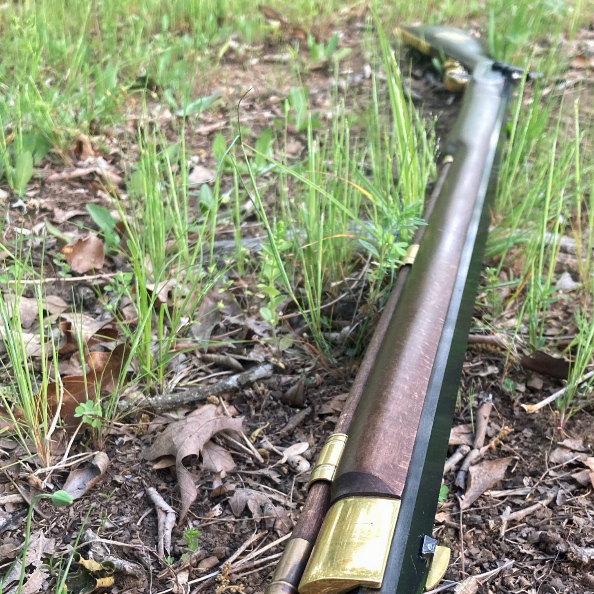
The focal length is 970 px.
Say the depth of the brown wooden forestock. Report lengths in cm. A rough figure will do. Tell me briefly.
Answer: Its depth is about 38 cm.
